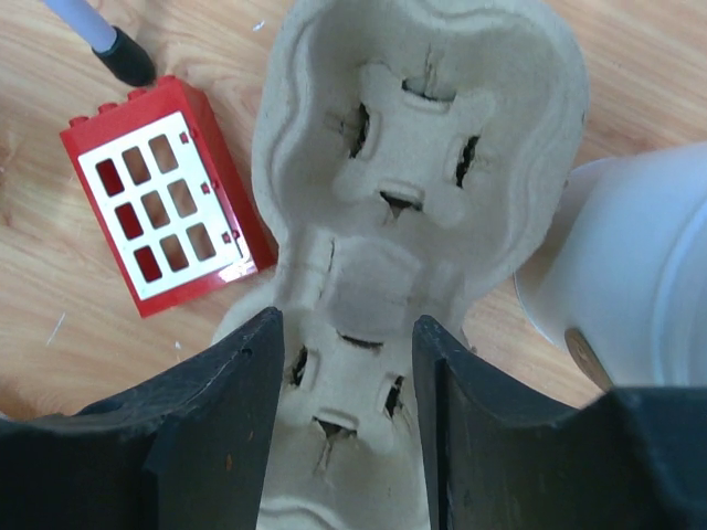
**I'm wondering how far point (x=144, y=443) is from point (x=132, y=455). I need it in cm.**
About 0.3 cm.

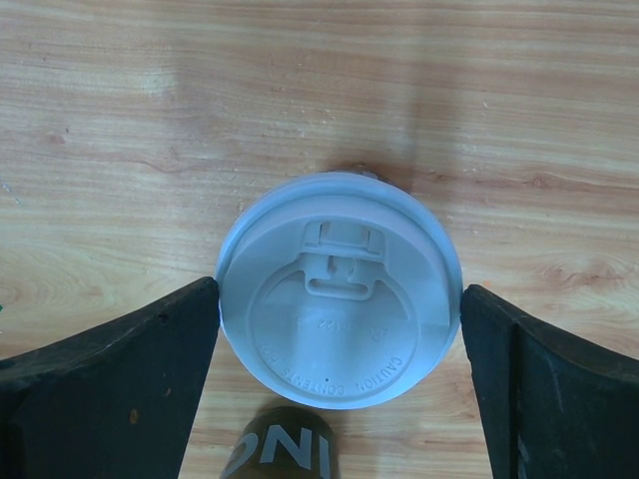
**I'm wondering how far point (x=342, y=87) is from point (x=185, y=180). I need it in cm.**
About 9.9 cm.

